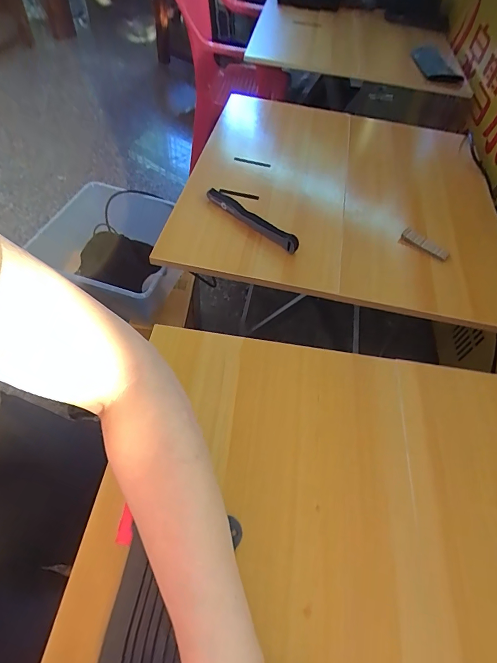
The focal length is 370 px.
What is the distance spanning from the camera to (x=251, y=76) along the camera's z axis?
1.340 m

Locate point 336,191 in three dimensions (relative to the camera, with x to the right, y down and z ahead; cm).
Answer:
(27.8, -44.0, 117.4)

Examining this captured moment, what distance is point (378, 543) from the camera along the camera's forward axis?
341mm

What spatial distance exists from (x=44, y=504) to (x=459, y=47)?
7.057ft

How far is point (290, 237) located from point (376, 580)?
458mm

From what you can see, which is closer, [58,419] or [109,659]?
[109,659]

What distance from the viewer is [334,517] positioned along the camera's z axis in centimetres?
34.8

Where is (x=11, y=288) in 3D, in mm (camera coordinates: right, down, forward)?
(-147, -27, 231)

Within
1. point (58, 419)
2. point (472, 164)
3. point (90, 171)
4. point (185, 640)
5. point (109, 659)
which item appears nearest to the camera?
point (185, 640)

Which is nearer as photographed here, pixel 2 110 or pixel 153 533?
pixel 153 533

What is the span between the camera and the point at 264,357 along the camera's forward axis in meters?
0.437

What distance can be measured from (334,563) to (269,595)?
2.46 inches

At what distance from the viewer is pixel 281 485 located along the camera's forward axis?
0.359m

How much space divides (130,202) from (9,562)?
2.554 ft

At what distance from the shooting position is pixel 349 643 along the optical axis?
296 millimetres

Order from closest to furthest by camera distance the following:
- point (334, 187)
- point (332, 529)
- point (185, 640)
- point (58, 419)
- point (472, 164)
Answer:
point (185, 640) → point (332, 529) → point (58, 419) → point (472, 164) → point (334, 187)

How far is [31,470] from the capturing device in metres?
0.440

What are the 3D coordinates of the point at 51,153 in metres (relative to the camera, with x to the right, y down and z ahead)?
(-0.811, -0.732, 1.534)

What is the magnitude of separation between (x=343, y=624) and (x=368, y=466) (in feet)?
0.443

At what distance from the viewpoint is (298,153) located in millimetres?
1081

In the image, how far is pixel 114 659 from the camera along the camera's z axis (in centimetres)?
27.8

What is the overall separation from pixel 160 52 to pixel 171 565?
2505 millimetres

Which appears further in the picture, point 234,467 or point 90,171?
point 90,171
